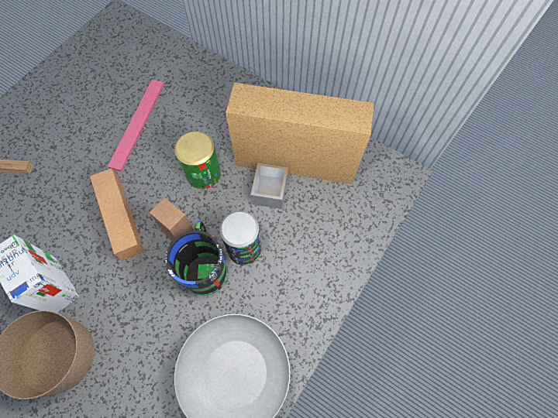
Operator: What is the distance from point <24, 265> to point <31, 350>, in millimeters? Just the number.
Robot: 176
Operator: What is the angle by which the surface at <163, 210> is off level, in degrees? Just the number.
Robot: 0
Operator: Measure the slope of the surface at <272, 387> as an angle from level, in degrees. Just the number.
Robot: 32
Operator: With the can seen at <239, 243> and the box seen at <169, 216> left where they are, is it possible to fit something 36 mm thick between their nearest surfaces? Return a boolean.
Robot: True
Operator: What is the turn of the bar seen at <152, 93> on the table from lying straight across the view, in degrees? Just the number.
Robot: 74
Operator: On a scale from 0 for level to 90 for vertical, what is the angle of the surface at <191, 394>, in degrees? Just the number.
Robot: 42
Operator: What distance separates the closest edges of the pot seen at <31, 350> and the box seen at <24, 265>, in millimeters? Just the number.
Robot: 8
